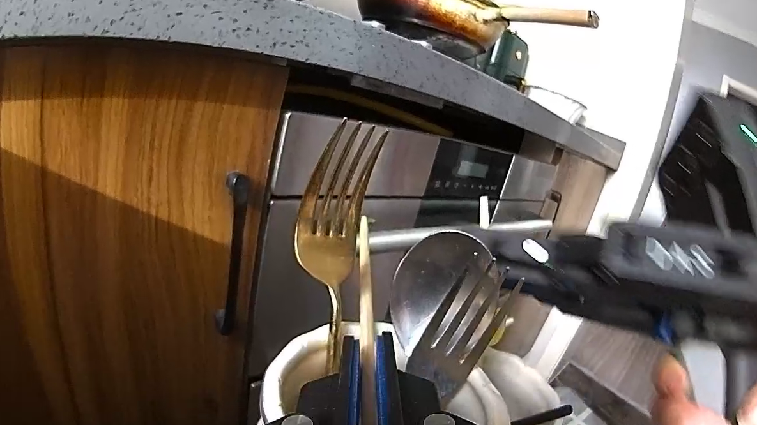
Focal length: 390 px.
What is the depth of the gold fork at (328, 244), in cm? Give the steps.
Real size ≈ 2.2 cm
Edge pixels: (295, 238), (356, 250)
Size in pixels = √((356 − 295)² + (250 − 238)²) = 62 px
Distance = focal length × real size ÷ size in pixels = 390 × 2.2 ÷ 62 = 13.8 cm
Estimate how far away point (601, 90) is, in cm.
94.5
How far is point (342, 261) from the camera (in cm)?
13.7
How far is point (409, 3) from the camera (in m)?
0.587
